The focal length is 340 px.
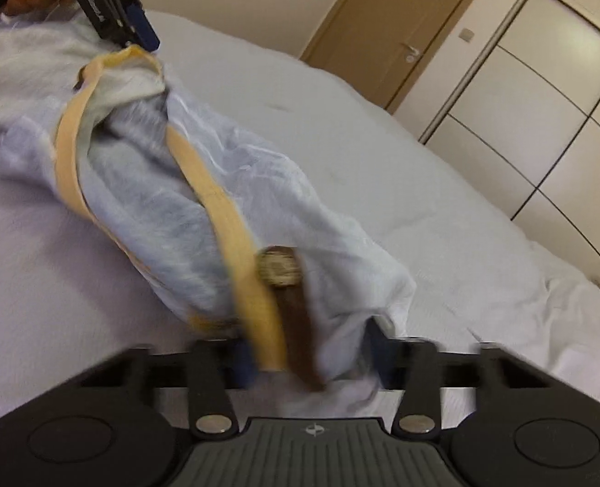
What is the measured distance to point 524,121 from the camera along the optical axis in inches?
60.44

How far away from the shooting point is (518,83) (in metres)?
1.492

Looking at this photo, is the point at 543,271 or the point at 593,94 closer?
the point at 543,271

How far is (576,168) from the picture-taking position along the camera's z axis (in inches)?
57.08

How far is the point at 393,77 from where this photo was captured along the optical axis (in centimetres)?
179.4

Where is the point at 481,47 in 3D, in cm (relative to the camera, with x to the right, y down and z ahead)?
(100.8, -112.5, 150.8)

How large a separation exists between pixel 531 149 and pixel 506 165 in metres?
0.186

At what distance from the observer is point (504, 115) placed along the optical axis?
5.207ft

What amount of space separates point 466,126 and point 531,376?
2004mm

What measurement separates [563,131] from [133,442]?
215.1cm

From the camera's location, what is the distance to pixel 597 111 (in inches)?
50.03

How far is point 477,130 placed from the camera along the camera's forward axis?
1.690 metres

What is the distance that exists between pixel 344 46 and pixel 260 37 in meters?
0.530

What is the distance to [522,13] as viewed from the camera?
4.435 feet

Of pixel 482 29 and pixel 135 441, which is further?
pixel 482 29

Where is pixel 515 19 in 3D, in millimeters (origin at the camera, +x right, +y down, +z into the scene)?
(1249, -1346, 1392)

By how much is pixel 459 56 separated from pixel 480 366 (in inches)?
80.86

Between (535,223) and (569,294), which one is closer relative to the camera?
(569,294)

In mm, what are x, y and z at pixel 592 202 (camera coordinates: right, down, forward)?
(1698, -253, 1438)

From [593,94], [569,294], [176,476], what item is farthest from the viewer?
[593,94]

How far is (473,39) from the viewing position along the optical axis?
1515mm

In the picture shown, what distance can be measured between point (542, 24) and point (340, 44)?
4.257 ft

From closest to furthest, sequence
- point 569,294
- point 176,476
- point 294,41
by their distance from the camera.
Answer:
point 176,476
point 569,294
point 294,41
